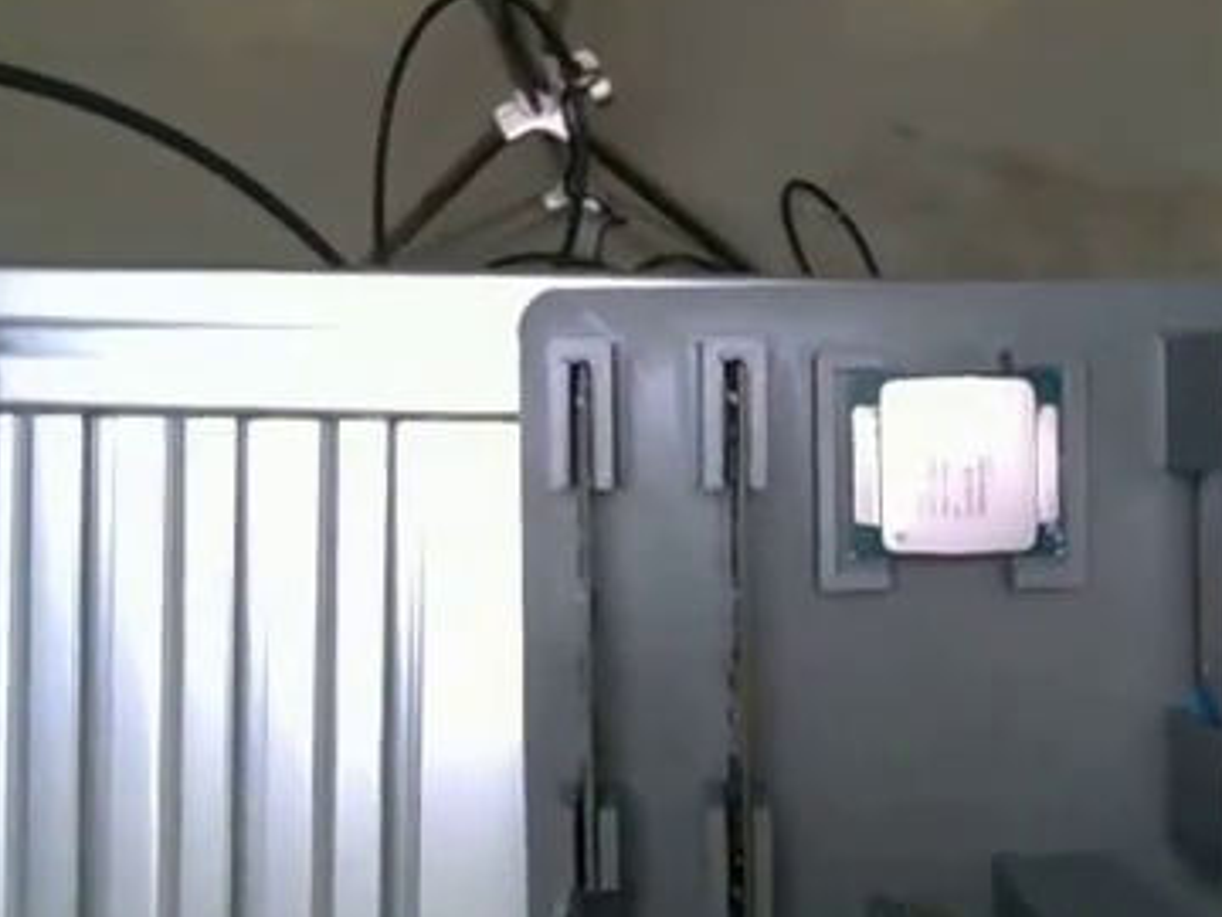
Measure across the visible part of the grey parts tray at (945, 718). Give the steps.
Real size: about 16.6 cm
Opposite edges: (527, 675), (1193, 675)
Size in pixels = 1193 - 527 = 666 px
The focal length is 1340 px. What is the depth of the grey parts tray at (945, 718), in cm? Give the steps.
Distance from the camera = focal length * real size / size in pixels = 1340 * 16.6 / 666 = 33.4 cm
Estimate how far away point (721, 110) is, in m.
1.184
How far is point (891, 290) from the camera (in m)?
0.334
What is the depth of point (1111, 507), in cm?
33.2
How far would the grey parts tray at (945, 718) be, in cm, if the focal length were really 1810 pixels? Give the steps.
Distance from the camera = focal length * real size / size in pixels = 1810 * 16.6 / 666 = 45.1 cm
